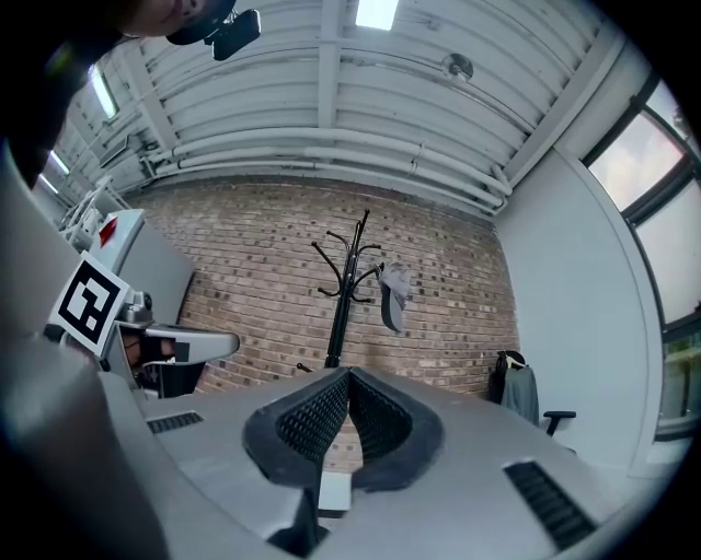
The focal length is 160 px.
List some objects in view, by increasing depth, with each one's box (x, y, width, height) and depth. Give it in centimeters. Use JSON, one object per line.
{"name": "gray cap", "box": [379, 262, 32, 70], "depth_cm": 55.4}
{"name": "black coat rack", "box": [297, 210, 87, 162], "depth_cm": 70.4}

